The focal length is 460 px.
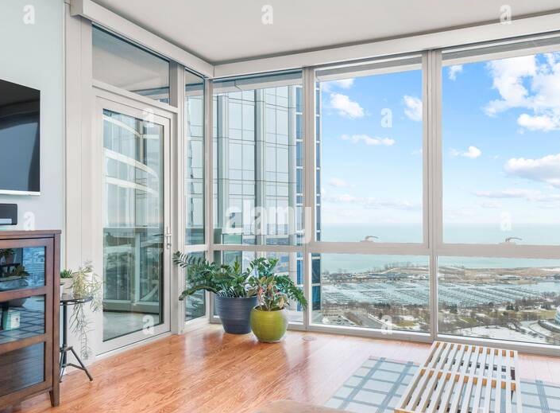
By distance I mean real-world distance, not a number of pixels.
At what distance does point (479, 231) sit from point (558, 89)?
1.34 meters

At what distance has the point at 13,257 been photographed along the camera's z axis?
2.55 metres

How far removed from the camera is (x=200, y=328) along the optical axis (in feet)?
16.3

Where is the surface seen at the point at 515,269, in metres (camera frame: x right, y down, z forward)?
(2.10, 0.58, 4.13)

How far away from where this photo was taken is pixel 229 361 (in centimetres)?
369

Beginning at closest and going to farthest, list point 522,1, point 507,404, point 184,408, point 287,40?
point 507,404, point 184,408, point 522,1, point 287,40

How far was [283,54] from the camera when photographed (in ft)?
16.4

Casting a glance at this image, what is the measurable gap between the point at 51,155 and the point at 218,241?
2.26 meters

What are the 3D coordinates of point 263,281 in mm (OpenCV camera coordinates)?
(-173, 758, 4513)

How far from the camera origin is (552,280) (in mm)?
4018

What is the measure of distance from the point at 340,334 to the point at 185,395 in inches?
84.9

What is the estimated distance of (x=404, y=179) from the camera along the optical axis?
4623 mm

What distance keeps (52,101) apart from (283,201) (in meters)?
2.47

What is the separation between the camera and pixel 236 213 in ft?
17.2

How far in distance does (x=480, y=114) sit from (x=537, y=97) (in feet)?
1.51

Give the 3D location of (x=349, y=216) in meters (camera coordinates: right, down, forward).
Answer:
(0.71, 0.13, 4.80)

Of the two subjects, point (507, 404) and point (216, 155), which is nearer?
point (507, 404)

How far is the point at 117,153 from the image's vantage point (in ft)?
13.3

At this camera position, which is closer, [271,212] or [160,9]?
[160,9]

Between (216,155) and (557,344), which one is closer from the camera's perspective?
(557,344)

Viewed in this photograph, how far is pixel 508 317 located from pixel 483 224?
2.88ft

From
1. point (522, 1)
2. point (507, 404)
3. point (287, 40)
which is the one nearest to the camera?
point (507, 404)

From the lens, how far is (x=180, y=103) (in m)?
4.82
